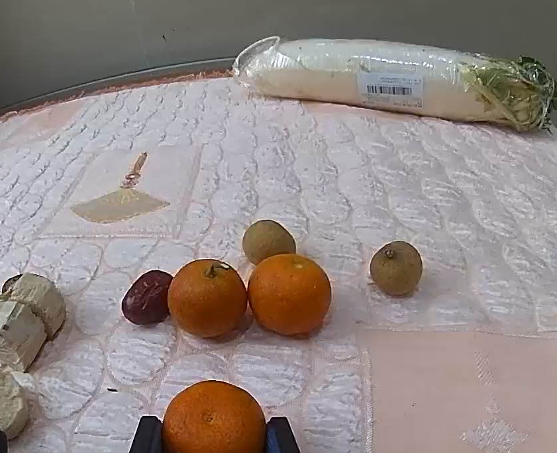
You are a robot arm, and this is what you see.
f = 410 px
What's the spatial distance between the red date @ <148, 296> and the plastic-wrapped white radish @ <394, 85>?
(1) 20.7in (2) 6.6in (3) 11.7in
3
Check whether the distance from the camera to point <6, 95> exceeds 60in.
(1) No (2) Yes
1
How far off is point <147, 383> from the orange @ <213, 425>?
(1) 8.2in (2) 4.4in (3) 1.3in (4) 2.3in
4
Depth-wise, the orange @ <213, 425> or the plastic-wrapped white radish @ <394, 85>: which comes first?
(1) the plastic-wrapped white radish (2) the orange
2
In this picture, how far from the camera is the red date @ <148, 296>?
(1) 2.0in (2) 6.7in (3) 3.0in (4) 4.5in
2
Is it the case that point <97, 151> lies farther from the camera than point <516, 385>?
(1) Yes (2) No
1
